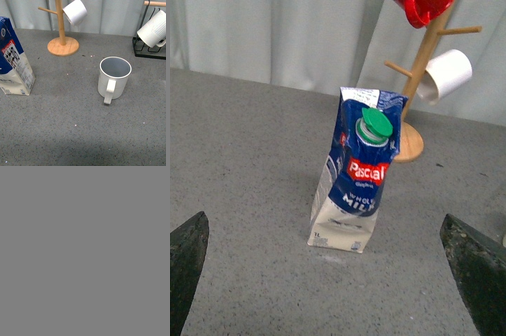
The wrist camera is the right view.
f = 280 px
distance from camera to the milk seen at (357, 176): 0.25 meters
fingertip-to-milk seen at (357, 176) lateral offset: right by 0.04 meters
